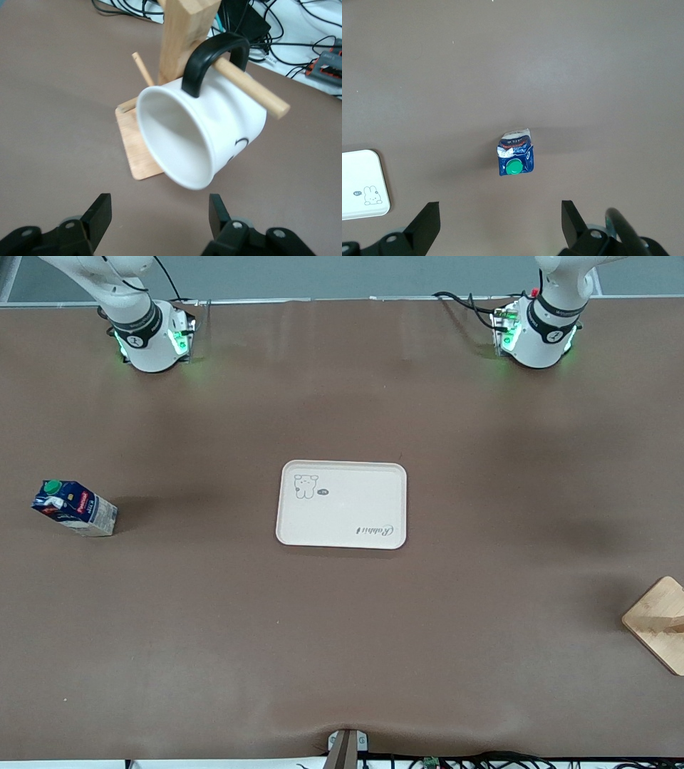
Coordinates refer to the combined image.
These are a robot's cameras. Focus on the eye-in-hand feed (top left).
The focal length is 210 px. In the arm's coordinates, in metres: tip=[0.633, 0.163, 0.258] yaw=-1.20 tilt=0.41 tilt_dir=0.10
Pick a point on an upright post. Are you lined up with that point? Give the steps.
Upright post: at (184, 32)
Spot straight below the gripper: (153, 200)
Offset right in the image ≈ 0.014 m
Offset up in the image ≈ 0.113 m
Image right, in the arm's axes = (cos(yaw), sin(yaw)) = (cos(-1.20), sin(-1.20)) = (0.362, -0.932)
Image up, in the arm's axes = (-sin(yaw), cos(yaw)) = (0.932, 0.362)
Move = offset right * image right + offset up * image up = 0.014 * (0.362, -0.932) + 0.113 * (0.932, 0.362) = (0.110, 0.028) m
Goal = tip + move = (0.633, 0.163) + (0.110, 0.028) = (0.743, 0.191) m
Distance to move = sqrt(0.110^2 + 0.028^2) = 0.114 m
Lined up (within 0.02 m)? 0.114 >= 0.02, so no
